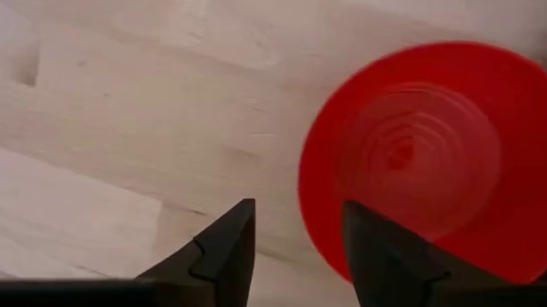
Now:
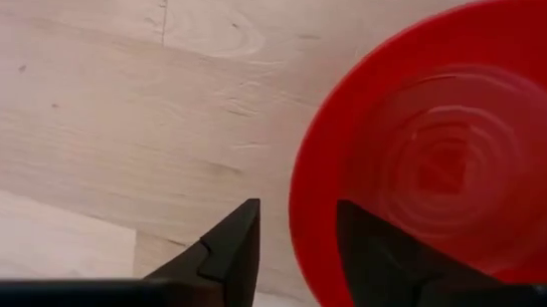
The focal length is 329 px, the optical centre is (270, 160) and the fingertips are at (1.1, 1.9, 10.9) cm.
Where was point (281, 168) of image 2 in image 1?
[287, 153]
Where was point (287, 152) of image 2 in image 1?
[292, 141]
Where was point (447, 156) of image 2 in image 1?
[409, 148]
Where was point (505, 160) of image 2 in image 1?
[448, 153]
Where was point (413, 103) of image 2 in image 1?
[386, 108]
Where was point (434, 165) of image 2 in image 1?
[400, 155]
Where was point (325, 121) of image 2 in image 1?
[323, 117]
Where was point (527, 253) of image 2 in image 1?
[462, 222]
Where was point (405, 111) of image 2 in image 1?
[382, 114]
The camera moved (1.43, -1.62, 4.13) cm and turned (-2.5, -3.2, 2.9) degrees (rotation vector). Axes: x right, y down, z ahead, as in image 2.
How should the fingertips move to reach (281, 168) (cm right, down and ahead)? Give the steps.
Same point in image 1: (287, 153)
Lens distortion: small
Without the rotation = (287, 153) rotated by (2.5, 3.2, -2.9) degrees = (305, 137)
Parallax in y = 137 − 168 = -31 px
Pixels from centre = 137 − 160 = -23 px
Depth = (focal length × move down − pixels from centre × move ahead) ÷ parallax = (329 × (-1.62) − (-23) × 4.13) ÷ (-31) = (-532.98 − (-94.99)) ÷ (-31) = -437.99 ÷ (-31) = 14.1 cm
Right of the camera = (x − centre x) × depth ÷ focal length = (281 − 270) × 14.1 ÷ 329 = 0.5 cm
Down from the camera = (y − centre y) × depth ÷ focal length = (168 − 160) × 14.1 ÷ 329 = 0.3 cm
Offset = (right, down, depth) − fingertips = (0.5, 0.3, 14.1) − (1.1, 1.9, 10.9) = (-0.6, -1.6, 3.2) cm
If I closed now, would that point be between the fingertips? no
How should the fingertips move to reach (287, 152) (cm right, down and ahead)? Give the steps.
Same point in image 1: (292, 141)
Lens distortion: small
Without the rotation = (292, 141) rotated by (2.5, 3.2, -2.9) degrees = (309, 125)
Parallax in y = 125 − 152 = -27 px
Pixels from centre = 125 − 160 = -35 px
Depth = (focal length × move down − pixels from centre × move ahead) ÷ parallax = (329 × (-1.62) − (-35) × 4.13) ÷ (-27) = (-532.98 − (-144.55)) ÷ (-27) = -388.43 ÷ (-27) = 14.4 cm
Right of the camera = (x − centre x) × depth ÷ focal length = (287 − 270) × 14.4 ÷ 329 = 0.7 cm
Down from the camera = (y − centre y) × depth ÷ focal length = (152 − 160) × 14.4 ÷ 329 = -0.4 cm
Offset = (right, down, depth) − fingertips = (0.7, -0.4, 14.4) − (1.1, 1.9, 10.9) = (-0.4, -2.3, 3.5) cm
If I closed now, would that point be between the fingertips? no
